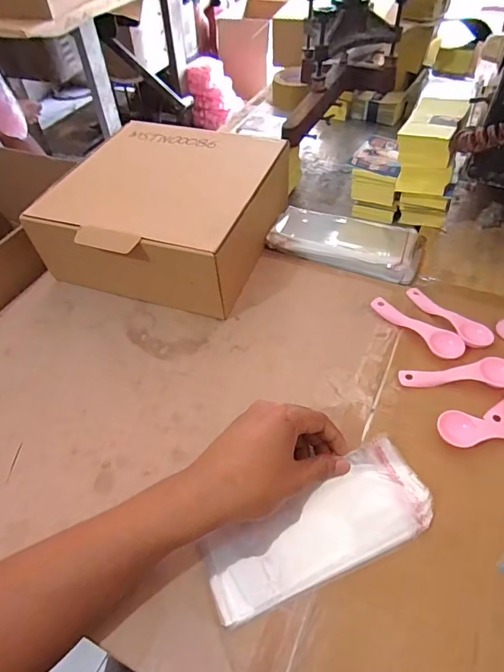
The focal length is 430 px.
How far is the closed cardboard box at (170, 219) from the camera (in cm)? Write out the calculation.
Edges: (20, 215), (280, 215)
Physical size parallel to the image plane ≈ 34.5 cm
Size in the image = 280 - 20 = 260 px
Depth = focal length · physical size / size in the image = 430 · 34.5 / 260 = 57.1 cm
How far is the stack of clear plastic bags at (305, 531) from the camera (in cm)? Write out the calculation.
Edges: (211, 593), (419, 478)
Physical size parallel to the image plane ≈ 19.6 cm
Size in the image = √((419 - 211)² + (593 - 478)²) = 238 px
Depth = focal length · physical size / size in the image = 430 · 19.6 / 238 = 35.4 cm
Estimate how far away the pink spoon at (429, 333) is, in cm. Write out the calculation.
Edges: (370, 302), (463, 354)
Physical size parallel to the image plane ≈ 11.9 cm
Size in the image = √((463 - 370)² + (354 - 302)²) = 107 px
Depth = focal length · physical size / size in the image = 430 · 11.9 / 107 = 47.8 cm
